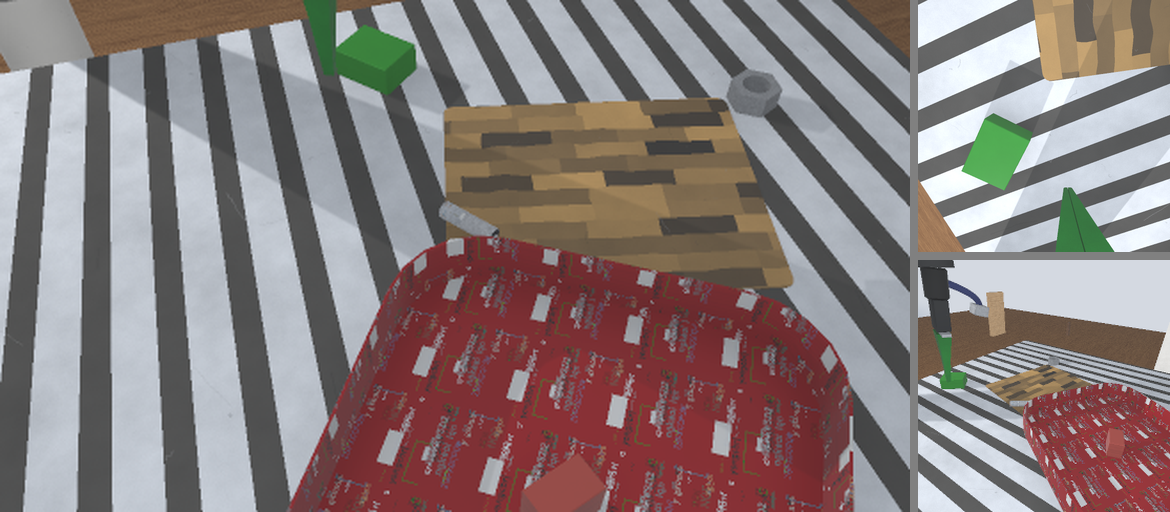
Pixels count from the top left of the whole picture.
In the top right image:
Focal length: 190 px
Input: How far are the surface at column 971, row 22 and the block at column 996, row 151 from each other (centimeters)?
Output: approx. 12.6 centimeters
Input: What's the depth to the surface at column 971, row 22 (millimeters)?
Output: approx. 180 millimeters
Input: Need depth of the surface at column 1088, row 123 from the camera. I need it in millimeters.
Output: approx. 201 millimeters
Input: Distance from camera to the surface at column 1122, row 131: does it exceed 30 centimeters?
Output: nope
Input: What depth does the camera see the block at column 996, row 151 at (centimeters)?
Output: approx. 18.1 centimeters
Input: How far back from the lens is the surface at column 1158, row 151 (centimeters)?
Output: approx. 20.6 centimeters
